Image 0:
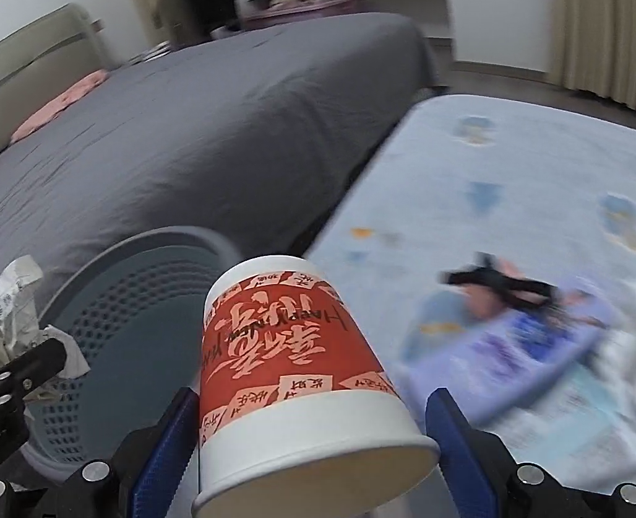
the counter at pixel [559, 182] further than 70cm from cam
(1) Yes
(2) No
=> 2
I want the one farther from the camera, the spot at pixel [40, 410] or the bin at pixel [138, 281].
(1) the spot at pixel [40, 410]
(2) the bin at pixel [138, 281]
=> 2
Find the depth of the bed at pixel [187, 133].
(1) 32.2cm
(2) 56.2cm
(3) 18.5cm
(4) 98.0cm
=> 2
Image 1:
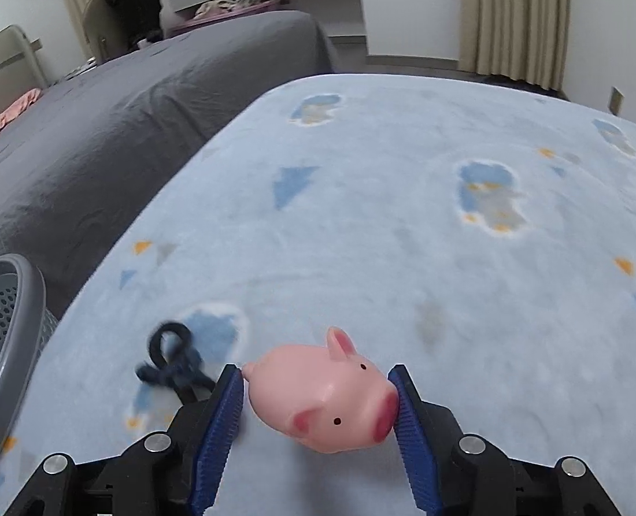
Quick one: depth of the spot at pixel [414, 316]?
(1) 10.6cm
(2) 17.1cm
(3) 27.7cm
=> 2
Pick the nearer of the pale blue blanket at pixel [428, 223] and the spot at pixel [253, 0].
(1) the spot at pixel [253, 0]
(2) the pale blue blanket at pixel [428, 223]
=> 2
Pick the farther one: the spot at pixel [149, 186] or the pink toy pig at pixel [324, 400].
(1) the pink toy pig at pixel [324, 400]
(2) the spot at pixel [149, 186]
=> 2
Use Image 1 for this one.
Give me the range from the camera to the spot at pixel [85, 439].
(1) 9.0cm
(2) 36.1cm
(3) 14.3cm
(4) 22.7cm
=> 3
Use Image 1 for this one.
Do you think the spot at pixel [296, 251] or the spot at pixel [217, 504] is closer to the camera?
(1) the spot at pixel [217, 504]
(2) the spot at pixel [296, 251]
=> 1
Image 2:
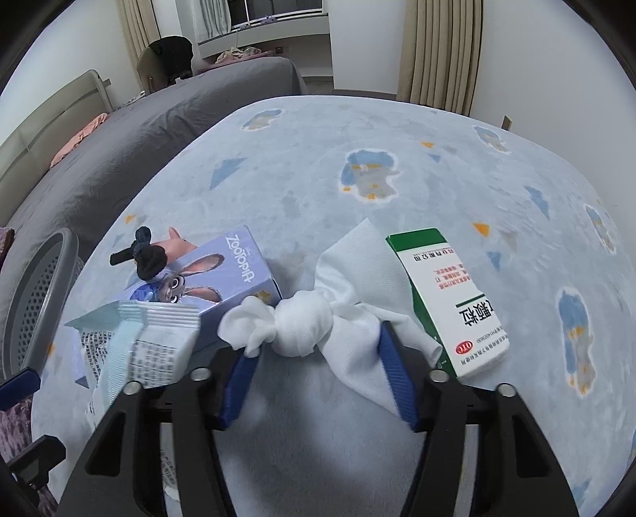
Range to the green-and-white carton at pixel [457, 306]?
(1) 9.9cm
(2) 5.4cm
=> 1
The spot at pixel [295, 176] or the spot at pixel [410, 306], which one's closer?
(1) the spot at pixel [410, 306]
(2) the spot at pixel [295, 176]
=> 1
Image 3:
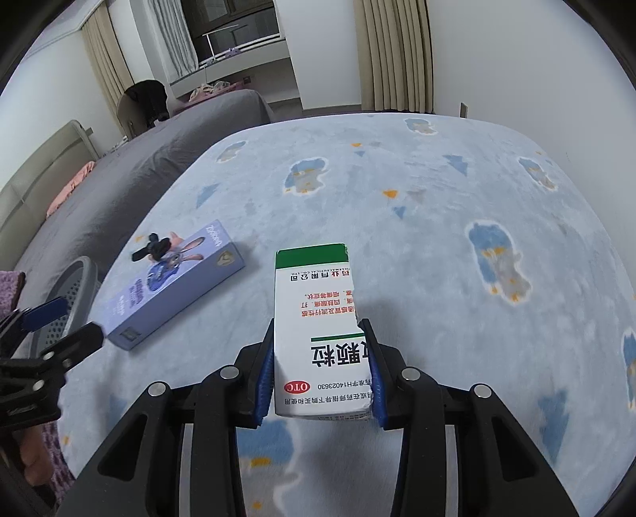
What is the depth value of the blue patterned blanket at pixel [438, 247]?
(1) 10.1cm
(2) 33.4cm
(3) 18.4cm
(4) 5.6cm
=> 3
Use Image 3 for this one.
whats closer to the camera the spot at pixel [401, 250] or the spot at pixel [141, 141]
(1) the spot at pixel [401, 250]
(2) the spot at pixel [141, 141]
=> 1
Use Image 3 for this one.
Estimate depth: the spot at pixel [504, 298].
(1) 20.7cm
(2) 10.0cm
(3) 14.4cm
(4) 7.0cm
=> 3
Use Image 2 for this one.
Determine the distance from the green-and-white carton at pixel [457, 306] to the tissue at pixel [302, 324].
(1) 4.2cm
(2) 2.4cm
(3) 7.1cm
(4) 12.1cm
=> 3
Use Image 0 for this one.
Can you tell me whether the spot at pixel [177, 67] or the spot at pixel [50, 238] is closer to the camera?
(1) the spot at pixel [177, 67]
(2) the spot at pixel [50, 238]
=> 2
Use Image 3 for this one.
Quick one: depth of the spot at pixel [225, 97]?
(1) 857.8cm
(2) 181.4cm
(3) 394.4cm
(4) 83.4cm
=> 4
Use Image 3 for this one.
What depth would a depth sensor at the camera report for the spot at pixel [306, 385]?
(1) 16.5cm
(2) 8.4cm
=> 2
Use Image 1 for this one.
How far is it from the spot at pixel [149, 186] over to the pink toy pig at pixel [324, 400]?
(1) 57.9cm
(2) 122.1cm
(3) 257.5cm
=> 1
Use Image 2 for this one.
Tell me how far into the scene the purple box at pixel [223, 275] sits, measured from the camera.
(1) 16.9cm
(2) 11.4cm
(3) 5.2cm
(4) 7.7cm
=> 2
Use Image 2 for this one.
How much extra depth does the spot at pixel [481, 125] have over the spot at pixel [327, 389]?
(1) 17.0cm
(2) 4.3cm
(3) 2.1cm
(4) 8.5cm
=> 1
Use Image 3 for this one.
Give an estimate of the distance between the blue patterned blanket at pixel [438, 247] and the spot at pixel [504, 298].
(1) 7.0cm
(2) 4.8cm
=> 1
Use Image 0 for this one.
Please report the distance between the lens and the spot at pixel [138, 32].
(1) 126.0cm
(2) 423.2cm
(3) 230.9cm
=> 3
